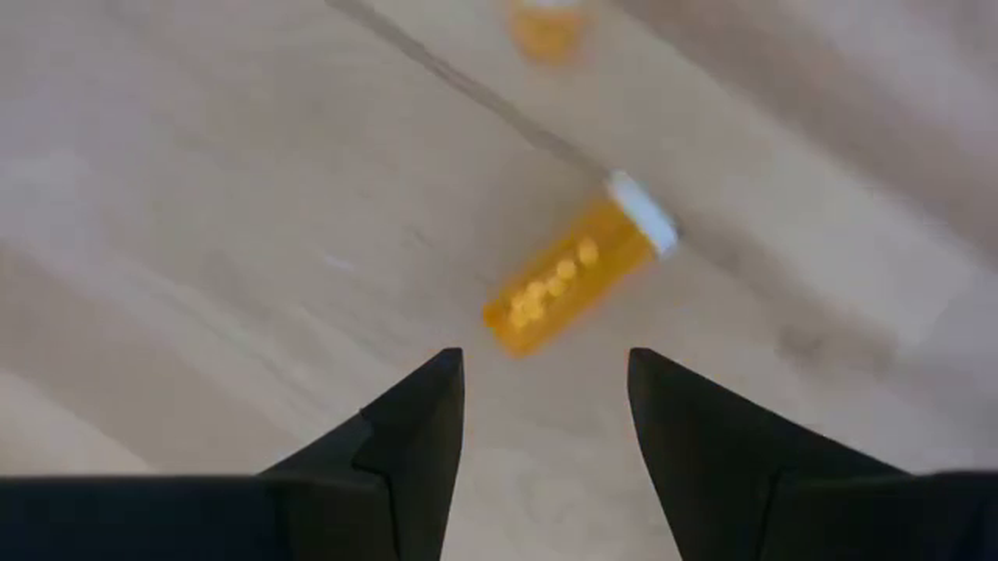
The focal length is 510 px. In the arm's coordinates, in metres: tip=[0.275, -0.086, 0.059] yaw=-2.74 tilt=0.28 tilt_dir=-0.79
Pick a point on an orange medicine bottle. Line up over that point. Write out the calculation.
Orange medicine bottle: at (576, 281)
Where the gripper would land: (552, 332)
Gap right in the image ≈ 0.007 m
Gap up in the image ≈ 0.017 m
Image right, in the arm's axes = (cos(yaw), sin(yaw)) = (cos(-2.74), sin(-2.74)) = (-0.920, -0.391)
Image up, in the arm's axes = (-sin(yaw), cos(yaw)) = (0.391, -0.920)
Move = gap right × image right + gap up × image up = 0.007 × (-0.920, -0.391) + 0.017 × (0.391, -0.920) = (0.000, -0.018) m
Target = tip + move = (0.275, -0.086) + (0.000, -0.018) = (0.275, -0.104) m
Length of the move = √(0.000² + (-0.018)²) = 0.018 m
Lined up before the move (within 0.02 m)? 0.018 < 0.02, so yes
